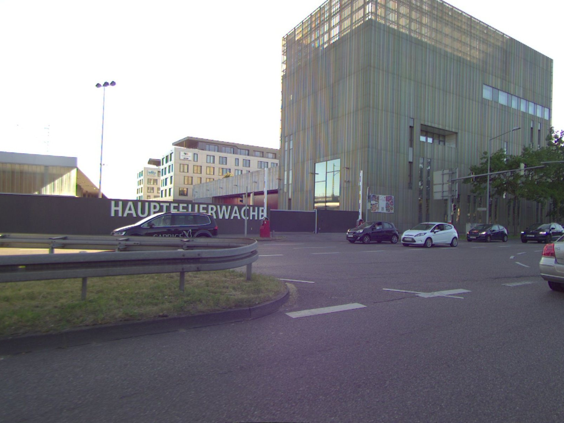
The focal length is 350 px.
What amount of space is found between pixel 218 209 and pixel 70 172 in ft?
34.5

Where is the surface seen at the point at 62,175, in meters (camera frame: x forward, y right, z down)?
(22.10, -14.23, -2.25)

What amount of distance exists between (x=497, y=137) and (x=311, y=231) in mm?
35399

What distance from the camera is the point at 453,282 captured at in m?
7.71

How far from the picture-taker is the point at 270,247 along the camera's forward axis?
15678 millimetres

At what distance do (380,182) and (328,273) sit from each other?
101 ft

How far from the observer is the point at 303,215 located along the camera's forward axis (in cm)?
3292

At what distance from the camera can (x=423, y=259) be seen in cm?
1212

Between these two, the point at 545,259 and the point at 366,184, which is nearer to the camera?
the point at 545,259

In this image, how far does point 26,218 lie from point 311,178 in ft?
100

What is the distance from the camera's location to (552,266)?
258 inches

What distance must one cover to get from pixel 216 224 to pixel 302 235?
10.9 metres

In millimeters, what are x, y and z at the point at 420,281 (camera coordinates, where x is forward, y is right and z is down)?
(7811, 3077, 1490)

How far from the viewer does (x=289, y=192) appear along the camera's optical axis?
48554 millimetres

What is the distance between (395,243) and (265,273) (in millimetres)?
13985

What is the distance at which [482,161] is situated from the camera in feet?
125

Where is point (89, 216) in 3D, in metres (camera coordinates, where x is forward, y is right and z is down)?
(22.91, -12.90, 0.30)

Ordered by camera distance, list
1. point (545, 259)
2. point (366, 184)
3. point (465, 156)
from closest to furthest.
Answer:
point (545, 259), point (366, 184), point (465, 156)

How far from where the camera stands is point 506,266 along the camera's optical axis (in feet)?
35.2

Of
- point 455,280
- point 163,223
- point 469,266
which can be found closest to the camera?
point 455,280

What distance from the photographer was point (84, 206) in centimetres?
2276

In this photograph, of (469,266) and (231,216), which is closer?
(469,266)

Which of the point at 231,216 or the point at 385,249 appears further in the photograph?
the point at 231,216
